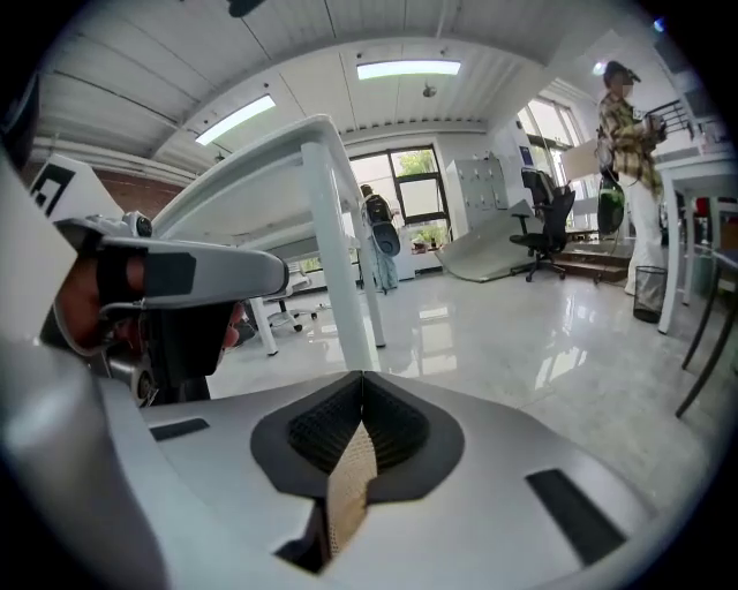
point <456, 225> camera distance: 2869 millimeters
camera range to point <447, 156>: 2662 millimeters
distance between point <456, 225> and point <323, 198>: 3248 millimeters
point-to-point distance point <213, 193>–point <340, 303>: 440 millimeters
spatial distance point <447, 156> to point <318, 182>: 3698 millimeters
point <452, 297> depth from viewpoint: 1494 millimeters
